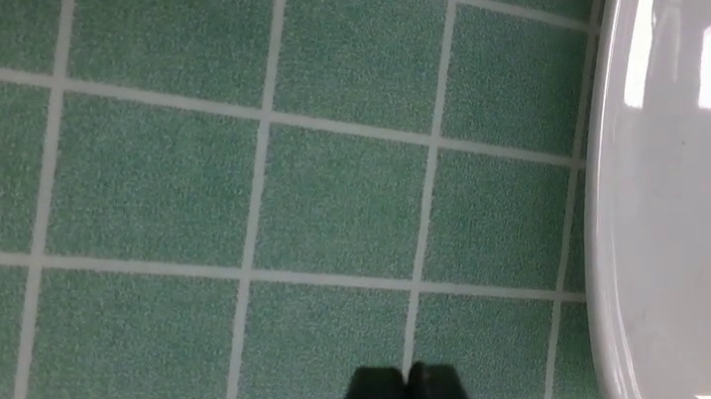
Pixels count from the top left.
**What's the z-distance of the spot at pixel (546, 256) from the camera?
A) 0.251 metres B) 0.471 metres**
A

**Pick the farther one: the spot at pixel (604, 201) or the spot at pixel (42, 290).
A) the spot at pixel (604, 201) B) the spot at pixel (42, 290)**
A

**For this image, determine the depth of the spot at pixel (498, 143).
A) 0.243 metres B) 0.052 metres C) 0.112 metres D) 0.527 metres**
A

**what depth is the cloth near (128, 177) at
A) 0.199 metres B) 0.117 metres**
A

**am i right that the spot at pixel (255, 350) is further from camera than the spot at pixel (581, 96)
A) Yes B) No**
B

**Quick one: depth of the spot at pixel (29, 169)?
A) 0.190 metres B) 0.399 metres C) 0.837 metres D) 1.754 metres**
A

